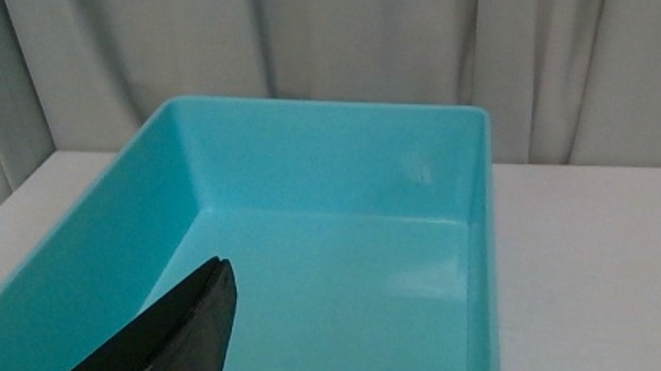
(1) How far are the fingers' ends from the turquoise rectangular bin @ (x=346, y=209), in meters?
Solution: 0.409 meters
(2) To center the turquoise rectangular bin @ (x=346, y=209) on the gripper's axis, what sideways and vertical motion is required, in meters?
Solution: left by 0.068 meters, down by 0.236 meters
